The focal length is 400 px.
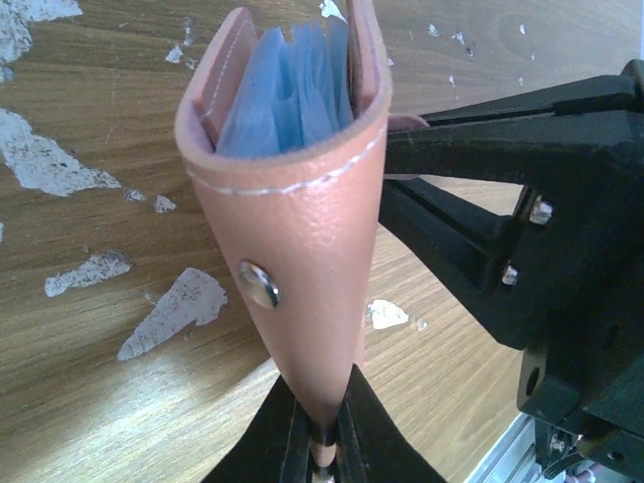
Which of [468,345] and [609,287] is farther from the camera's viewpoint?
[468,345]

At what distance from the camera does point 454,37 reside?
199mm

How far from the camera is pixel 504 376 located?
0.892 feet

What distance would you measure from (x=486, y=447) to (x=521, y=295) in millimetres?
210

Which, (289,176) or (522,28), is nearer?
(289,176)

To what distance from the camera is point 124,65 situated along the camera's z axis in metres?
0.10

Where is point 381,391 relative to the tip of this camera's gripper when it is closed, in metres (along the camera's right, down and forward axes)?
(0.027, 0.033, 0.086)

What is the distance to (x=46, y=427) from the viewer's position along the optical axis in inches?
3.73

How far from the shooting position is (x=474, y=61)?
214 millimetres

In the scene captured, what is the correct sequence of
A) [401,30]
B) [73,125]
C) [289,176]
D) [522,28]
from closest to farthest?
1. [289,176]
2. [73,125]
3. [401,30]
4. [522,28]

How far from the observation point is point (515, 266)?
10.2 centimetres

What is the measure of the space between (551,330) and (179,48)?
0.406 feet

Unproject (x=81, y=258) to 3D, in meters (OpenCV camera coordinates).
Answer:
(-0.059, 0.003, 0.097)

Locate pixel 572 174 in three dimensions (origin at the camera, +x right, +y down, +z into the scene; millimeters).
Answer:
(52, -15, 80)

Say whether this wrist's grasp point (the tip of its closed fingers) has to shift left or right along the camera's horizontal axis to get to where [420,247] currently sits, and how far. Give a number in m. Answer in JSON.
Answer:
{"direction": "right", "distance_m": 0.030}

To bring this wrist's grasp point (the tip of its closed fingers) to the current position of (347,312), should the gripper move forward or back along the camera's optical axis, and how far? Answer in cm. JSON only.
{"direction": "back", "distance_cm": 3.1}

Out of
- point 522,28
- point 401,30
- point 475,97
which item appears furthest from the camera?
point 522,28

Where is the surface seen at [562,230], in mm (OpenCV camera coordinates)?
(54, -3, 87)

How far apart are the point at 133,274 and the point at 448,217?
0.317 feet

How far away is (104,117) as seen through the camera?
98 mm

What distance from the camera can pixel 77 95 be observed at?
94mm

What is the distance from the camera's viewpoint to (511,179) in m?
0.09

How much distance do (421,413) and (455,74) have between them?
17.6 centimetres

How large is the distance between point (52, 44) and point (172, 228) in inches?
2.00

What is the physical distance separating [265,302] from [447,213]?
0.09m

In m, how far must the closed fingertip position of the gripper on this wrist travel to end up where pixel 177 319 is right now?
0.05
